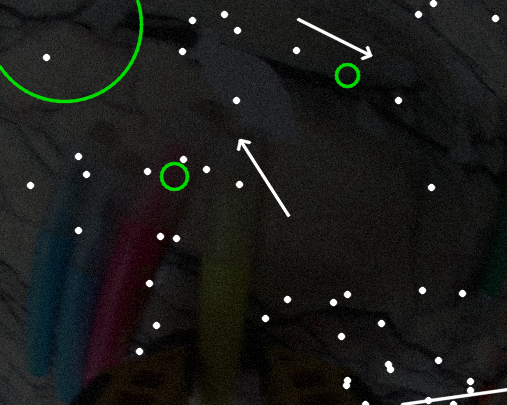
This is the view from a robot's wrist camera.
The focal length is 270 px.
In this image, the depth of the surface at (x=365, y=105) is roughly 8 cm.
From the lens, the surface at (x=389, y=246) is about 9 cm away.
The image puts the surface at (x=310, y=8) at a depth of 8 cm.
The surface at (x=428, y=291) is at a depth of 9 cm.
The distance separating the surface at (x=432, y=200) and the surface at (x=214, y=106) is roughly 9 cm.
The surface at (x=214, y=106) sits 8 cm from the camera.
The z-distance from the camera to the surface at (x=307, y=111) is 8 cm.
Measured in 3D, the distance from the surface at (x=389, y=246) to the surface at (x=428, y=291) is 4 cm.
